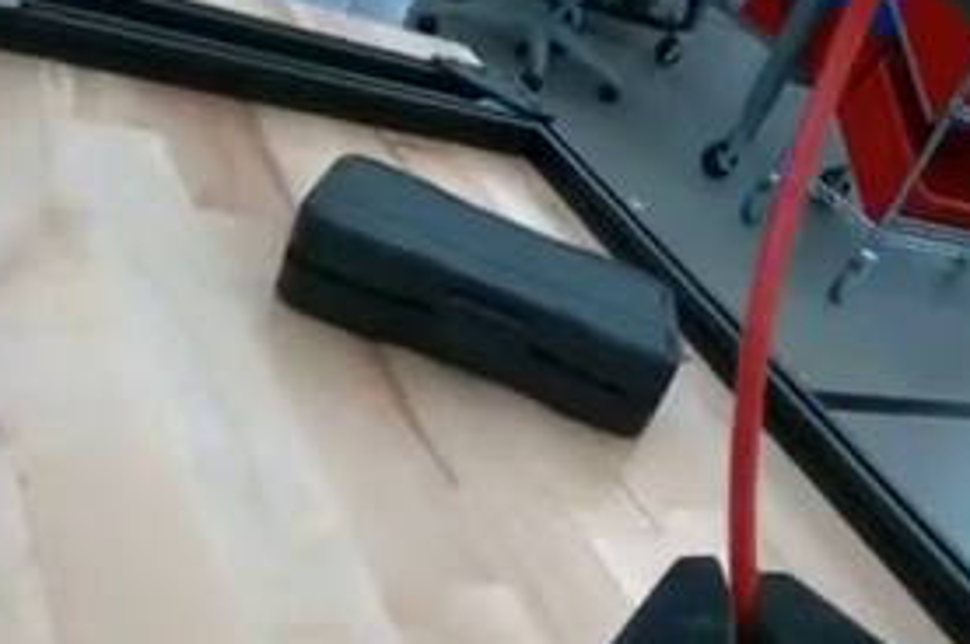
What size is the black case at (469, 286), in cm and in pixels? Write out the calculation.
Physical span ≈ 15.2 cm
Endpoints: (299, 220), (674, 367)
Span in pixels = sqrt((674 - 299)^2 + (367 - 220)^2) = 403 px
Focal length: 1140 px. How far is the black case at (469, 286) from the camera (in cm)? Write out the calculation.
Depth = focal length * physical span / span in pixels = 1140 * 15.2 / 403 = 43.0 cm
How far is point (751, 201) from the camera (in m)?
3.371
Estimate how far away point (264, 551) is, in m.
0.324
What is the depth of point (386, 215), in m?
0.444
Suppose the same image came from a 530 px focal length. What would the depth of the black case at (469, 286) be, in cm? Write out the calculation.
Depth = focal length * physical span / span in pixels = 530 * 15.2 / 403 = 20.0 cm
